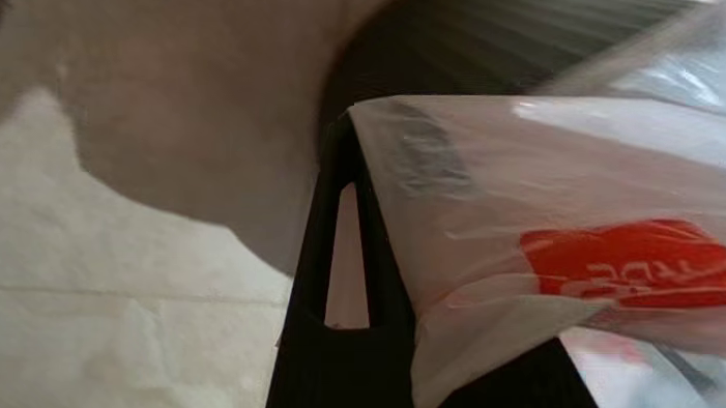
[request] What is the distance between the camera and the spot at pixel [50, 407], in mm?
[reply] 474 millimeters
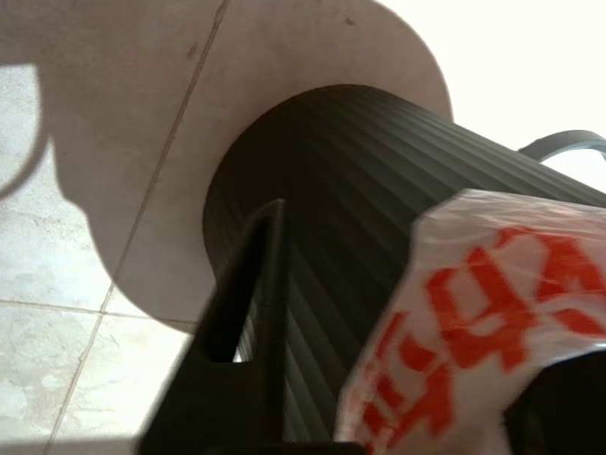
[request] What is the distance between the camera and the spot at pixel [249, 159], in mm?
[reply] 297 millimeters
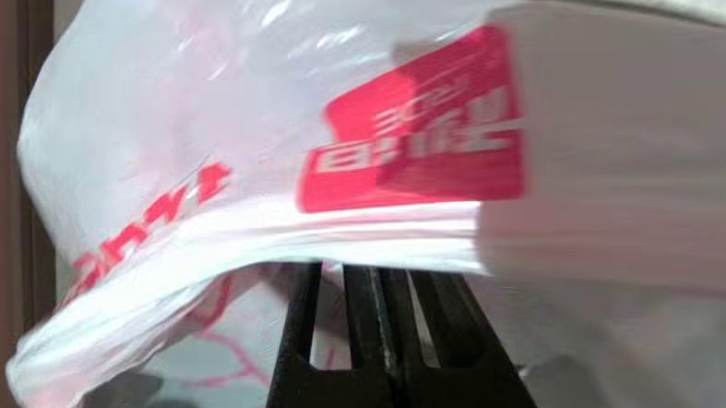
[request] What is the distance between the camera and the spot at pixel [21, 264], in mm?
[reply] 563 millimeters
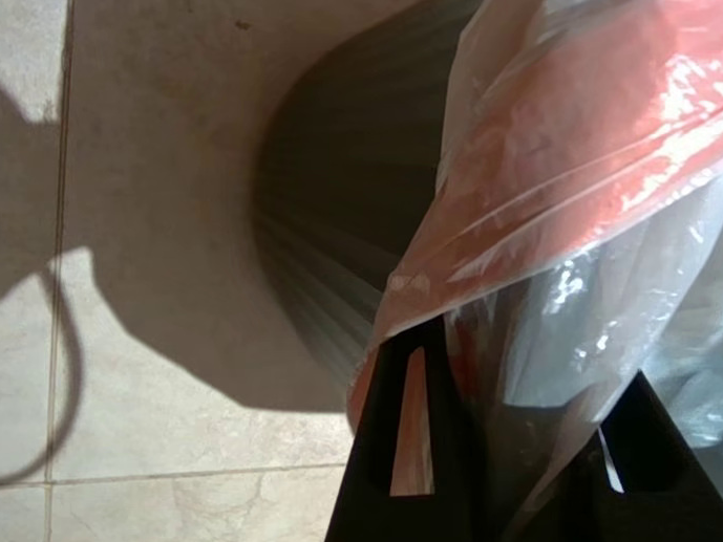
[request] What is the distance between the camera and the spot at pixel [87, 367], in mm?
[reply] 371 millimeters
